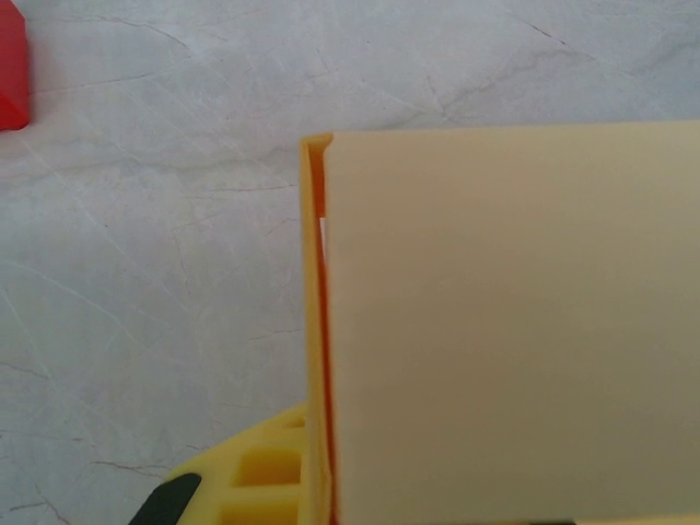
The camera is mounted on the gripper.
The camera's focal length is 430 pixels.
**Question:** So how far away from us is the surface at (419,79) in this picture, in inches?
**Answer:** About 7.2 inches.

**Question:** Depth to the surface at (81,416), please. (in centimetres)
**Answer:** It's about 13.2 centimetres away.

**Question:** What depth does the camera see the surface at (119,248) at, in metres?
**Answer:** The depth is 0.154 metres.

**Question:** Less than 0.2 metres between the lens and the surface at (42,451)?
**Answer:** Yes.

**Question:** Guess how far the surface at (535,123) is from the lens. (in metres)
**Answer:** 0.174 metres.

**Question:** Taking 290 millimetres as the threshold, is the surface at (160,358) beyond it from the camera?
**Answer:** No.

